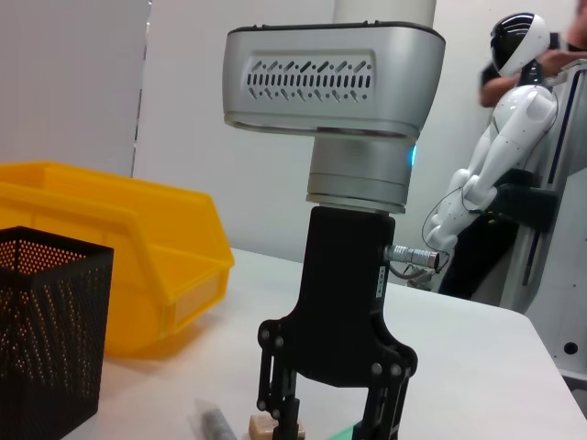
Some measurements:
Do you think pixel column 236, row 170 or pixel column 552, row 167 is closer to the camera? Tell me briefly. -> Pixel column 236, row 170 sits closer.
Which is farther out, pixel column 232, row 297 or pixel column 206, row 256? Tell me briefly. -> I'd go with pixel column 232, row 297.
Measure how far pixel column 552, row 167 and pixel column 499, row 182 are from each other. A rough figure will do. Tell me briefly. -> It comes to 195 mm.
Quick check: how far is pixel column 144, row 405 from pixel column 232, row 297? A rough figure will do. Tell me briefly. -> approx 249 mm
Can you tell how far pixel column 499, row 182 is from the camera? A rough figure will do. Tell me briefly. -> About 1953 mm from the camera.
